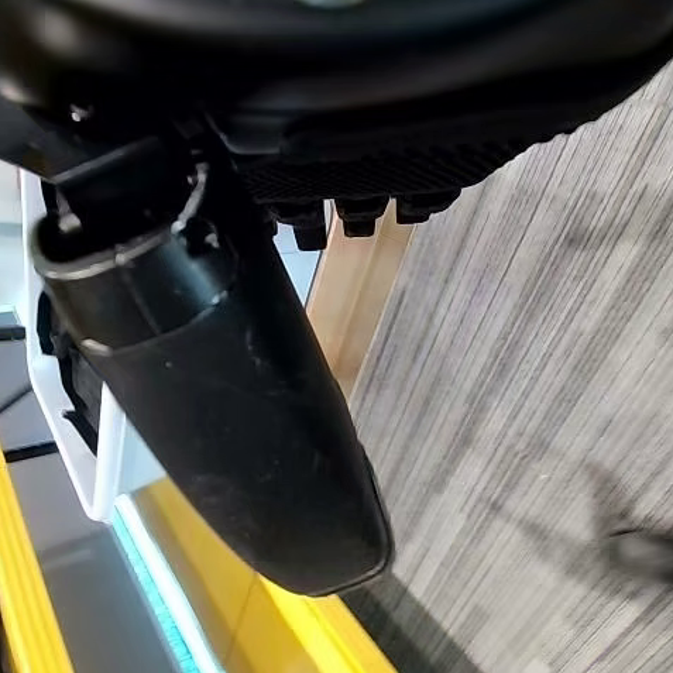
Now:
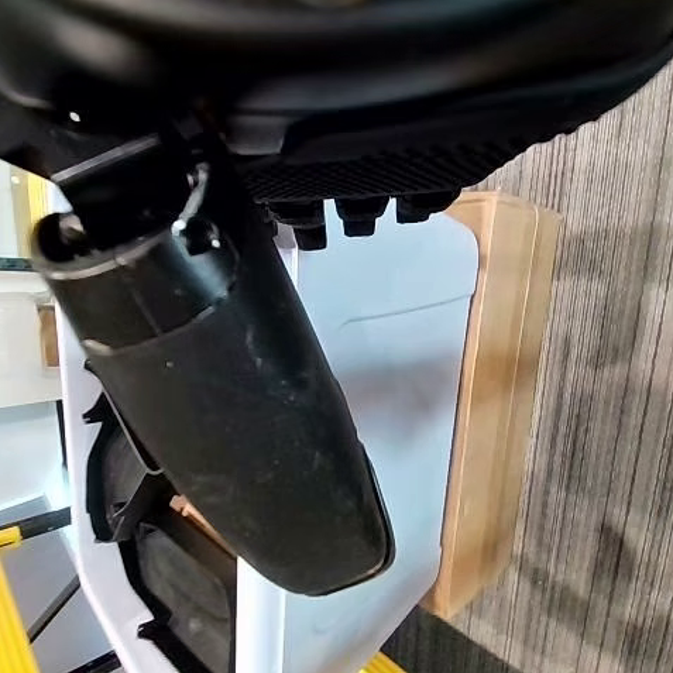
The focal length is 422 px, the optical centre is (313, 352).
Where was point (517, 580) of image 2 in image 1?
hidden
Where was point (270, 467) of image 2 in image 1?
on the gripper
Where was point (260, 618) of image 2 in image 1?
hidden
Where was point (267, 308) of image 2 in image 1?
on the gripper
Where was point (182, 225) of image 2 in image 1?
on the gripper
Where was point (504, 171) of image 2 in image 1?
hidden
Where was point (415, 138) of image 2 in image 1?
on the gripper
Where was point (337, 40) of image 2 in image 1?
on the gripper
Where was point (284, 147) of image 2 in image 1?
on the gripper
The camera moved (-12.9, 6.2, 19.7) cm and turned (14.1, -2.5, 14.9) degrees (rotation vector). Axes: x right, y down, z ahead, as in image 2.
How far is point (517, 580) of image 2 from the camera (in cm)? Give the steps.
Match in image 1: hidden, so can't triangulate
Estimated depth: about 62.5 cm
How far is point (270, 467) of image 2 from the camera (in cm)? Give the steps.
Match in image 1: it moves with the camera, so can't triangulate
Estimated depth: about 6.2 cm
